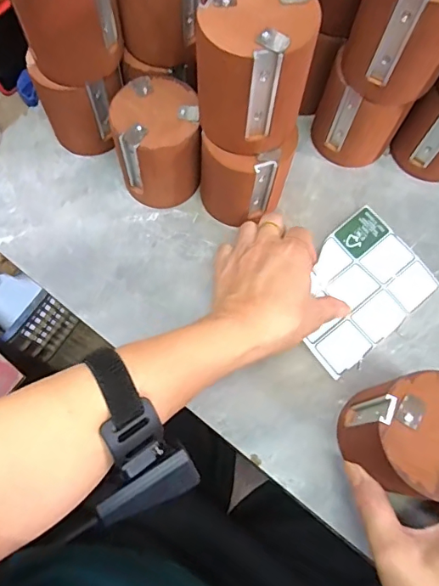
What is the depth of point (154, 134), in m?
0.41
